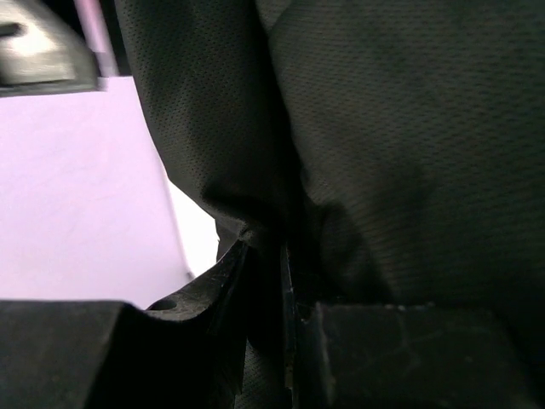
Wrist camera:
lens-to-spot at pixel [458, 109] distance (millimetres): 70
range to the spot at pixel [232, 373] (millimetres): 85
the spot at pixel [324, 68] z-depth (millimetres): 96
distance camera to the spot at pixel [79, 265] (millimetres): 568
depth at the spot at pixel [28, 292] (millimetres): 538
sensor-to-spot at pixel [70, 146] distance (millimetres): 556
